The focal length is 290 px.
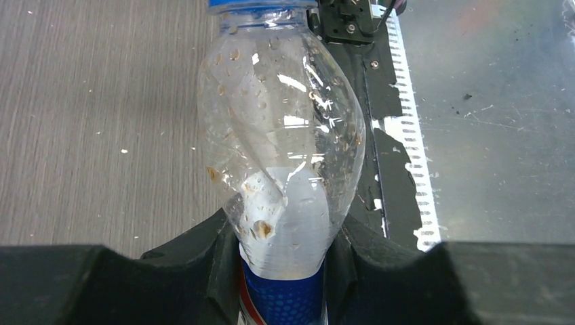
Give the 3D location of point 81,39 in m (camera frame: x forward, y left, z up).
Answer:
(0.293, 0.208, 0.125)

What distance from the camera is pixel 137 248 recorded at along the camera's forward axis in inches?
9.92

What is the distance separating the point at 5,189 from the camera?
241 mm

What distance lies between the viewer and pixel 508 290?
1.23 inches

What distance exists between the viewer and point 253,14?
0.255 feet

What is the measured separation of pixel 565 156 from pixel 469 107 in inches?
6.35

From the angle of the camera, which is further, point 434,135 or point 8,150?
point 434,135

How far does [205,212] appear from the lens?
0.274 metres

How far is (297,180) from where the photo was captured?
7.6 cm

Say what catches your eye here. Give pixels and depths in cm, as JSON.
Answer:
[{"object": "bottle", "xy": [278, 135], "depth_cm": 7.6}]

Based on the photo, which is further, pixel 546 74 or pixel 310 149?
pixel 546 74

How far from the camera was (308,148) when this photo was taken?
78 millimetres

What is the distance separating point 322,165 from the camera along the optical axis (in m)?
0.079

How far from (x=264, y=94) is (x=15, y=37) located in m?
0.340

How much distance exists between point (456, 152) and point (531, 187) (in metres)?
0.115

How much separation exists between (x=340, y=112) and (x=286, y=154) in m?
0.020

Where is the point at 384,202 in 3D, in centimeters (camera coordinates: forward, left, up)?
(31.9, -10.5, -4.3)

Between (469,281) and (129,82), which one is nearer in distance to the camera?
(469,281)
